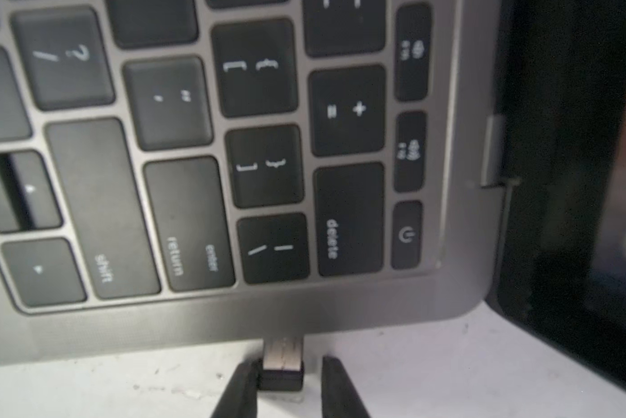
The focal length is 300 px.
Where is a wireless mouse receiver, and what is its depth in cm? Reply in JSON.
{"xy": [281, 369], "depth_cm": 9.3}
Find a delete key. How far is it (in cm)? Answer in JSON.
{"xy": [350, 215], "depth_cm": 7.5}
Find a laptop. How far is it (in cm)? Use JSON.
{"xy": [149, 334], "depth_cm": 8.6}
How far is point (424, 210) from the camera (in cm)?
7.6
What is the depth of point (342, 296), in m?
0.083
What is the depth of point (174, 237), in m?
0.075
